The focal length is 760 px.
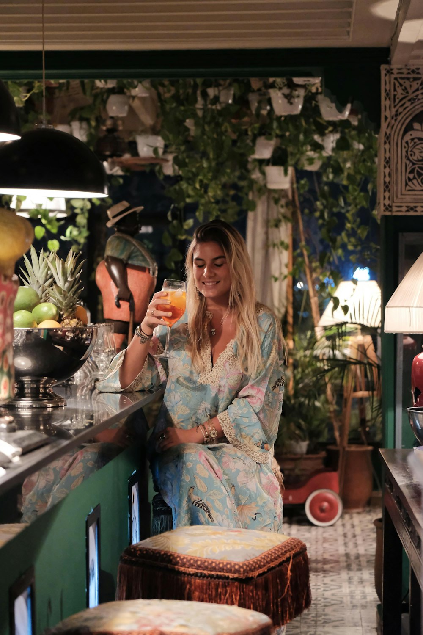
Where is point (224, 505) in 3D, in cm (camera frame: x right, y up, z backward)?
(5, -67, -273)

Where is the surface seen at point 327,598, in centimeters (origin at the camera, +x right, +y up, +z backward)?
(61, -149, -404)

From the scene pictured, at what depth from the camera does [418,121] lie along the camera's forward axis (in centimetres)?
354

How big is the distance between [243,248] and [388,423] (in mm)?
1172

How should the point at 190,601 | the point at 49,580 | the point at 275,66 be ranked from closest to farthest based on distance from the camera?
the point at 190,601 → the point at 49,580 → the point at 275,66

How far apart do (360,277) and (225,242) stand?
4.11 m

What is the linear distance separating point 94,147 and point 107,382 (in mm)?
3371

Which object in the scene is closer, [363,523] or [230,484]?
[230,484]

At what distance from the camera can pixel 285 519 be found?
5672mm

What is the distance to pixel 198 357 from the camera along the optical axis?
10.0 ft

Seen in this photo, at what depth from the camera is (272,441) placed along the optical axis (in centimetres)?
309

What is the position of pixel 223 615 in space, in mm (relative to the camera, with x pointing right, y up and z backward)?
(22, -561, -1441)

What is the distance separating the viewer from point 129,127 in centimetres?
686

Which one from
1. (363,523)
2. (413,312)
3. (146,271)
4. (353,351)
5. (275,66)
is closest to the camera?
(413,312)

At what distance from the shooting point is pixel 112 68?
3760 millimetres

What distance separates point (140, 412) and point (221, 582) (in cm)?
137

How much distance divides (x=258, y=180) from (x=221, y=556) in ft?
18.0

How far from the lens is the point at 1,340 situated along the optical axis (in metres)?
1.62

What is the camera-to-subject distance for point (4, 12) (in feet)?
10.8

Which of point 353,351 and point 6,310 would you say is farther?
point 353,351

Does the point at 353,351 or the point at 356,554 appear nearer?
the point at 356,554

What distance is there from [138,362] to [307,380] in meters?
3.81

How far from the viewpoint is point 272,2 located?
10.2 ft
